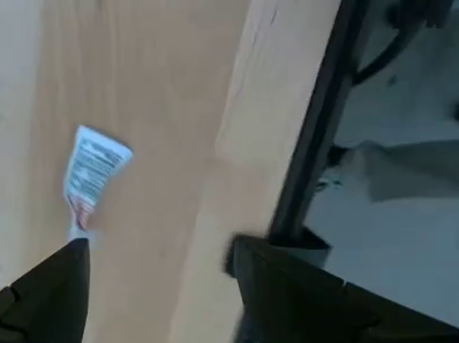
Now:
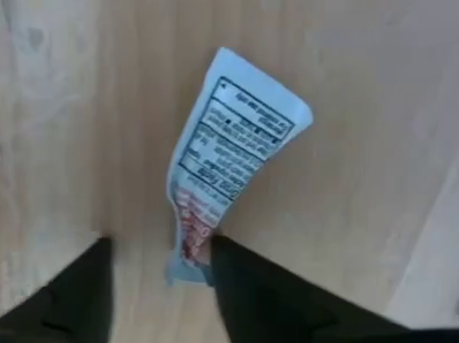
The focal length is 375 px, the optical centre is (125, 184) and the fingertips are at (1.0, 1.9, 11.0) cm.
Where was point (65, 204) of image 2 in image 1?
[10, 202]
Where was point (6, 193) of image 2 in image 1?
out of view
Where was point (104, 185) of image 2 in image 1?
[31, 191]
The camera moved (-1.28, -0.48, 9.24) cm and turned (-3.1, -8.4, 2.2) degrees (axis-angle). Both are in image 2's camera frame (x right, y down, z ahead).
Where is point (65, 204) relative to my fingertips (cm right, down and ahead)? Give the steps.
Match in image 1: (10, 202)
Lens distortion: small
Without the rotation = (10, 202) rotated by (3.1, 8.4, -2.2) degrees = (68, 185)
Shift in y = 185 - 204 = -19 px
Pixels from centre = 185 - 184 = 1 px
Depth = (focal length * move down - pixels from centre * move ahead) / shift = (375 * (-0.48) - 1 * 9.24) / (-19) = (-180 - 9.24) / (-19) = -189.24 / (-19) = 10.0 cm
Right of the camera = (x - centre x) * depth / focal length = (65 - 125) * 10.0 / 375 = -1.6 cm
Down from the camera = (y - centre y) * depth / focal length = (204 - 184) * 10.0 / 375 = 0.5 cm
From the fingertips = (right, down, depth) - fingertips = (-1.6, 0.5, 10.0) - (1.0, 1.9, 11.0) = (-2.6, -1.4, -1.0) cm
Would closing now pinch that exact spot? maybe
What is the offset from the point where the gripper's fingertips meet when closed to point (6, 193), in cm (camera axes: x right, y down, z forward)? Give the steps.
Match in image 1: out of view, so can't triangulate
Depth: about 9.7 cm
Right of the camera = (x - centre x) * depth / focal length = (6 - 125) * 9.7 / 375 = -3.1 cm
Down from the camera = (y - centre y) * depth / focal length = (193 - 184) * 9.7 / 375 = 0.2 cm
From the fingertips = (right, down, depth) - fingertips = (-3.1, 0.2, 9.7) - (1.0, 1.9, 11.0) = (-4.1, -1.7, -1.3) cm
Would closing now pinch that exact spot? no
